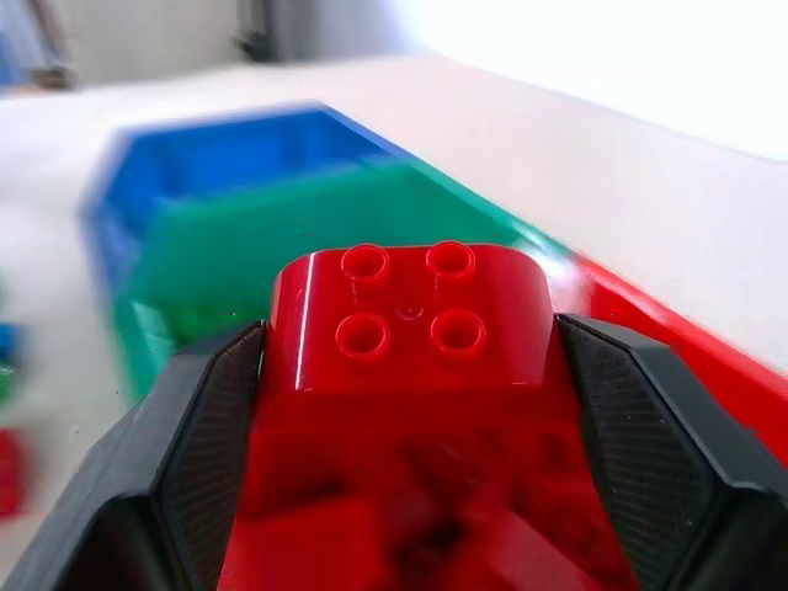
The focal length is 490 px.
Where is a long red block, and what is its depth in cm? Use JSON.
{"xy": [411, 358], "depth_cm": 8.5}
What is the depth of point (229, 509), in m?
0.073
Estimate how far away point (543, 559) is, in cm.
13.6
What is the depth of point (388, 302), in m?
0.092
